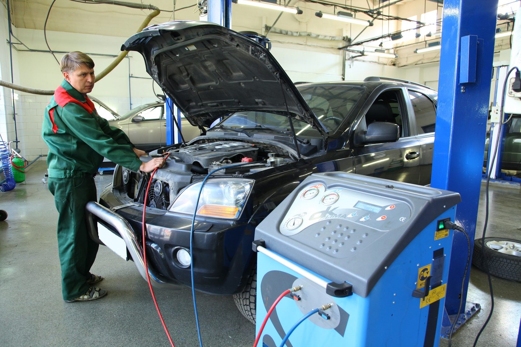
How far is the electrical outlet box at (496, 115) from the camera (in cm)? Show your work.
Edge pixels: (495, 106), (495, 123)
Physical span ≈ 27.8 cm
Span in pixels = 123 - 106 = 17 px
Focal length ≈ 340 px
Distance = focal length * physical span / span in pixels = 340 * 27.8 / 17 = 556.0 cm
